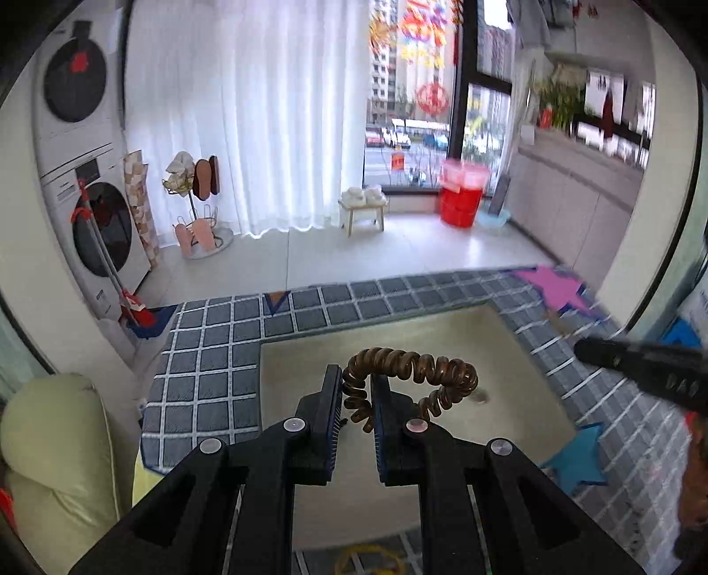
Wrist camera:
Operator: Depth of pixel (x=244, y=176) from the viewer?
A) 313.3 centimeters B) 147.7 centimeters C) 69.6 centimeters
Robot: B
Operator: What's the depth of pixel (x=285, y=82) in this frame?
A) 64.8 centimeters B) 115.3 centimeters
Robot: B
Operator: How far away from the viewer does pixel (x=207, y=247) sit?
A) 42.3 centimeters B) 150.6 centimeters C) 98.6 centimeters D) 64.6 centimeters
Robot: B
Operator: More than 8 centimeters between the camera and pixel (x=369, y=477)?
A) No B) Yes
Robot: B
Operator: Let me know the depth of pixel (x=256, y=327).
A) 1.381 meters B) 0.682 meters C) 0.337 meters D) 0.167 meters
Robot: C
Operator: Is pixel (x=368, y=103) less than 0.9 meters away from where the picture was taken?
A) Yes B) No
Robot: B
